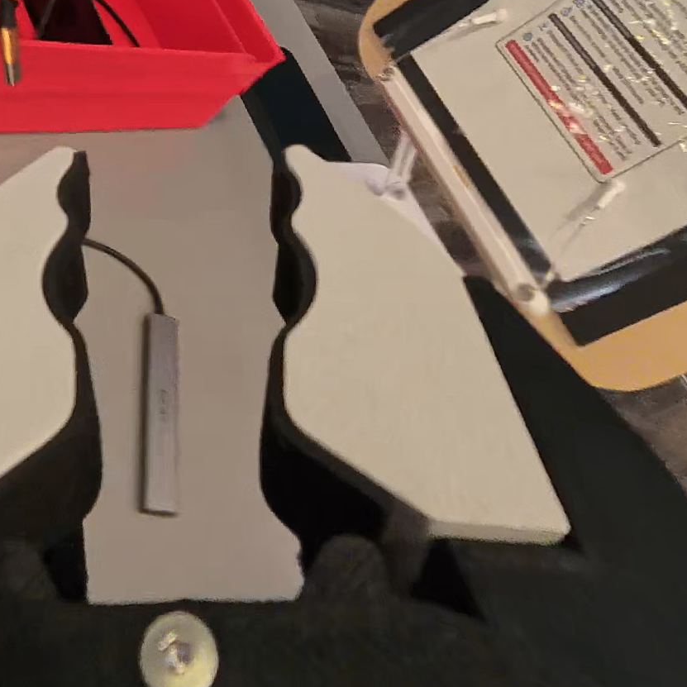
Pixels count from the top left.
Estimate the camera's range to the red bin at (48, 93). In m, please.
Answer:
Around 0.380 metres
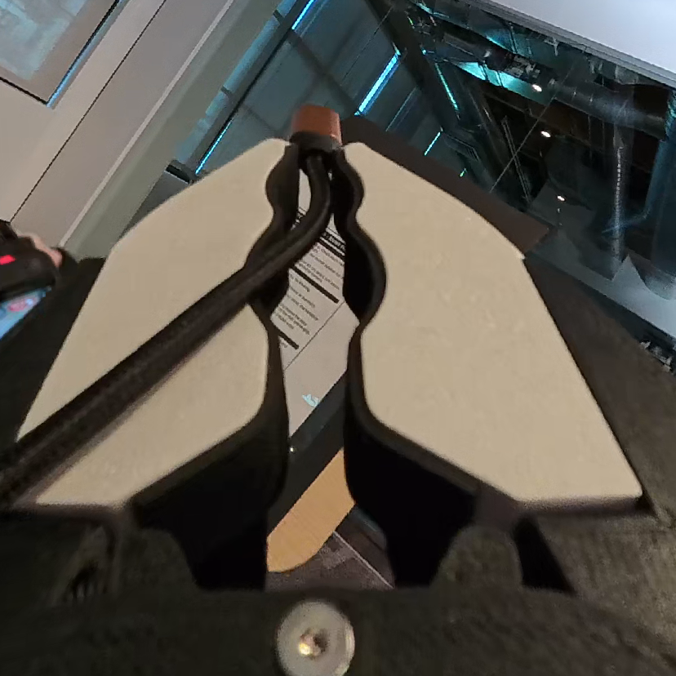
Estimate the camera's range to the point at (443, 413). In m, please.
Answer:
Around 0.077 metres
